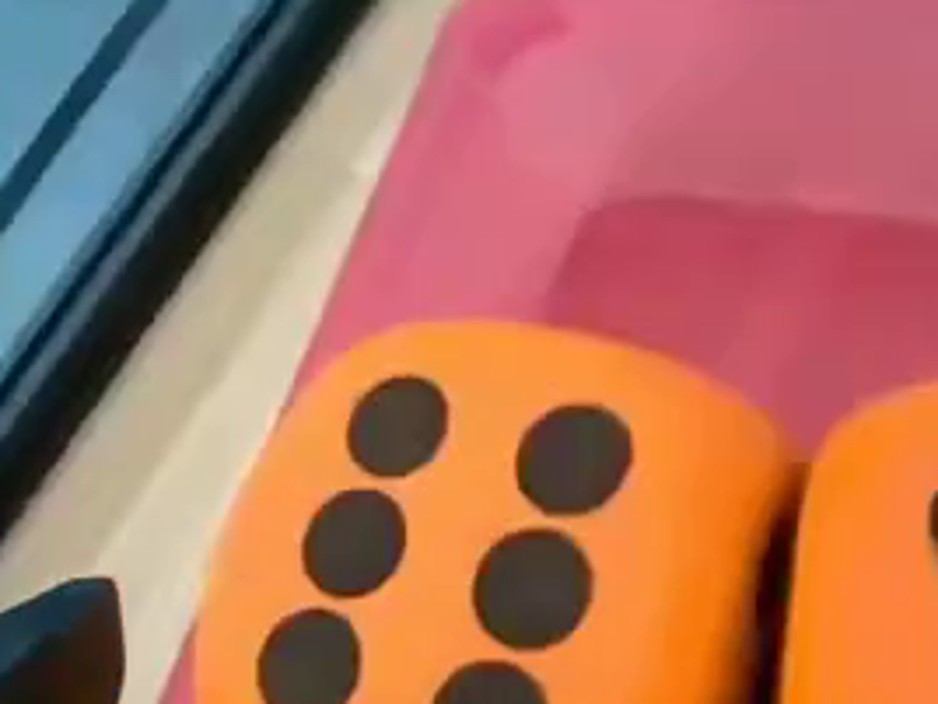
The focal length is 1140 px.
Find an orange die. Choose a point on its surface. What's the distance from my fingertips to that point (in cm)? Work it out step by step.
Where the fingertips would meet: at (521, 629), depth ≈ 11.0 cm
Orange die: at (481, 635), depth ≈ 17.3 cm
Ahead = object depth - fingertip depth = 17.3 - 11.0 = 6.3 cm
Right of the fingertips ≈ 0.0 cm
Down from the fingertips ≈ 1.2 cm
Straight-line distance = √(ahead² + right² + down²) = √(6.3² + 0.0² + 1.2²) = 6.4 cm
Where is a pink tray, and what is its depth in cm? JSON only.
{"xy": [852, 173], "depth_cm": 26.0}
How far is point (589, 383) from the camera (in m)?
0.183
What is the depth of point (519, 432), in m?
0.184
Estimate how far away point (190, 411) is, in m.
0.315
